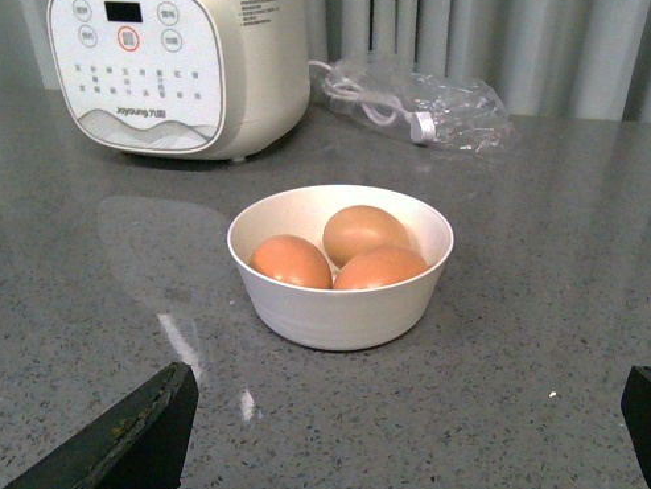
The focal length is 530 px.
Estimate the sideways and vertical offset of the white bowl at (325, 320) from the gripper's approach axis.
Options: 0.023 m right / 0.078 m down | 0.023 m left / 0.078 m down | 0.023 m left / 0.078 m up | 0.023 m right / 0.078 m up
0.023 m left / 0.078 m down

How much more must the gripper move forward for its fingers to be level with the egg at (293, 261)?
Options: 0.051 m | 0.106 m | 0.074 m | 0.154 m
0.154 m

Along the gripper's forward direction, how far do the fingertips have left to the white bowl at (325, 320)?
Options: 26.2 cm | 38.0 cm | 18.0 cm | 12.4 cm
12.4 cm

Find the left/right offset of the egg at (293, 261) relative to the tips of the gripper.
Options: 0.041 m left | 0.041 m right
0.041 m left

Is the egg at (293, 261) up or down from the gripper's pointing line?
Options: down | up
down

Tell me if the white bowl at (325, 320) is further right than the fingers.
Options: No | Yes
No

